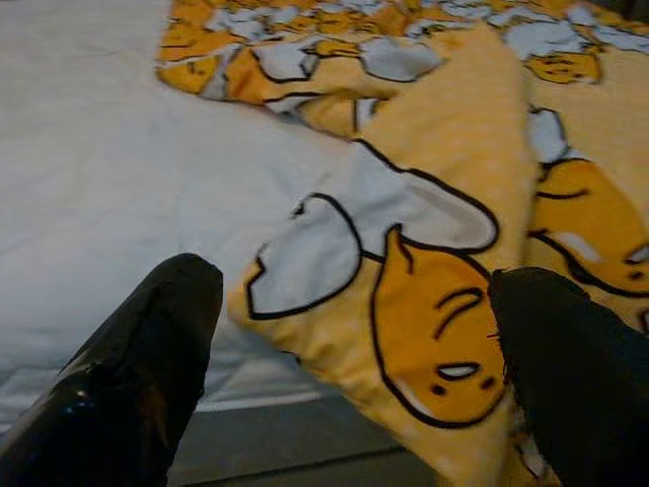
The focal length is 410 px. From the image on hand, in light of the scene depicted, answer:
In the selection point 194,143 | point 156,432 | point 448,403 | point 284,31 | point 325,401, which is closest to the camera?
point 156,432

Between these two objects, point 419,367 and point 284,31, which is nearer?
point 419,367

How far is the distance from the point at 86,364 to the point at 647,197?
484 millimetres

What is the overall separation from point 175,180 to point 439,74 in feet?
1.016

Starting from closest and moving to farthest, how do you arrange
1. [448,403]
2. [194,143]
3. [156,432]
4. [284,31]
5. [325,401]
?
[156,432] < [448,403] < [325,401] < [194,143] < [284,31]

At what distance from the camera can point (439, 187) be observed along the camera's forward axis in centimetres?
35.1

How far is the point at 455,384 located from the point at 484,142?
0.670ft

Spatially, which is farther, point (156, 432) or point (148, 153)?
point (148, 153)

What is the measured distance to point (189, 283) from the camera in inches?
3.44

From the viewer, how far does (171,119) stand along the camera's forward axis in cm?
53.8

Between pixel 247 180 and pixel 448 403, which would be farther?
pixel 247 180

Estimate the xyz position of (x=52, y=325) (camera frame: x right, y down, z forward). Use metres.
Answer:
(-0.223, 0.069, 0.339)

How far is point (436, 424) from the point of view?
0.954ft

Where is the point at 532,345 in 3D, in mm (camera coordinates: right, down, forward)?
(43, 21, 83)

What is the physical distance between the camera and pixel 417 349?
309 millimetres

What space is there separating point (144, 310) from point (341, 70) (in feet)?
1.485

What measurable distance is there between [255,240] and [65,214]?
0.642 feet

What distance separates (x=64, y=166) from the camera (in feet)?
1.525

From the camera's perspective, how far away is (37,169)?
462 mm

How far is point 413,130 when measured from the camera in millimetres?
390

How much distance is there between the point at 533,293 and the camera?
87 millimetres

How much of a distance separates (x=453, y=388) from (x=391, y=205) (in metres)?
0.153

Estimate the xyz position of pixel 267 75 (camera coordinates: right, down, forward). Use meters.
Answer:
(-0.070, -0.208, 0.516)
